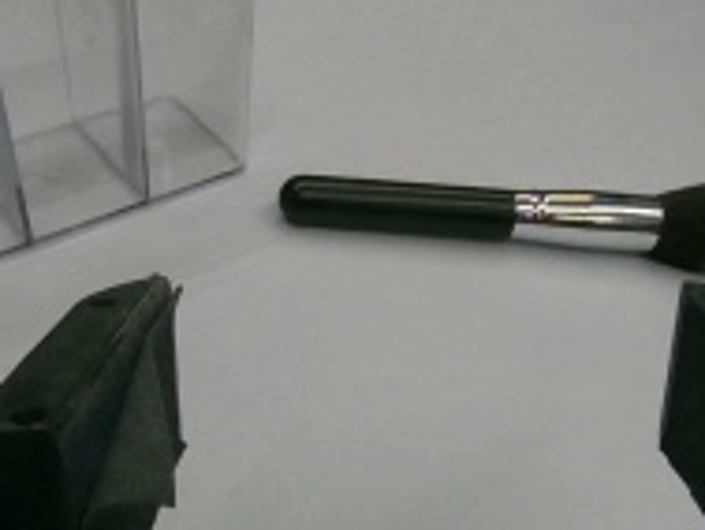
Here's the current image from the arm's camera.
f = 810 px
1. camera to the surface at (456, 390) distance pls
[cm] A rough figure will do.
24 centimeters
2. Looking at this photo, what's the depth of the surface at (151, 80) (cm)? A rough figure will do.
25 centimeters
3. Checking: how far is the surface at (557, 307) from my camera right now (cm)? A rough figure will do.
27 centimeters
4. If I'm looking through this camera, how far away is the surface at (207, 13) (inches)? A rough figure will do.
10 inches
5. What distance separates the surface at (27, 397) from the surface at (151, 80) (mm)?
190 millimeters
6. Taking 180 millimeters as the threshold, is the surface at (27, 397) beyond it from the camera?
no
